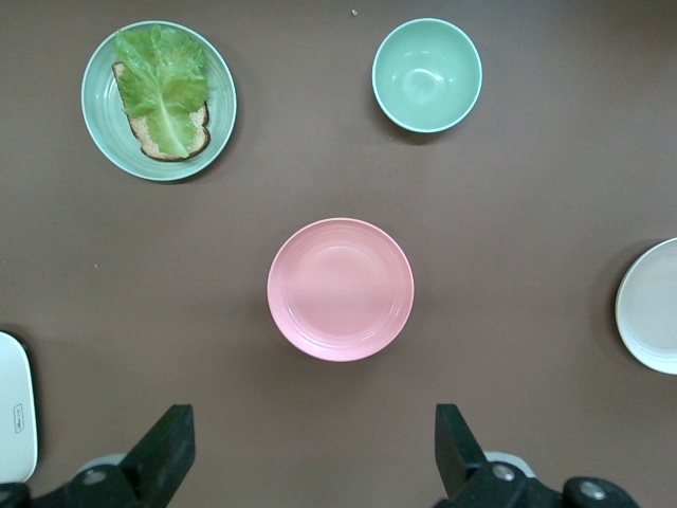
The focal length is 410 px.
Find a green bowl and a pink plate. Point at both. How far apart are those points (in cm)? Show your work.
Green bowl: pixel (426, 71), depth ~ 52.6 cm
Pink plate: pixel (340, 277), depth ~ 57.6 cm
Offset in the image plane ~ 29.1 cm
Depth offset = 57.6 - 52.6 = 5.0 cm
Total distance = sqrt(offset in the image plane**2 + depth offset**2) = sqrt(29.1**2 + 5.0**2) = 29.5 cm
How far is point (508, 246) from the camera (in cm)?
57.2
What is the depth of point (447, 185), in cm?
56.3
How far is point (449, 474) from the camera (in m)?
0.13
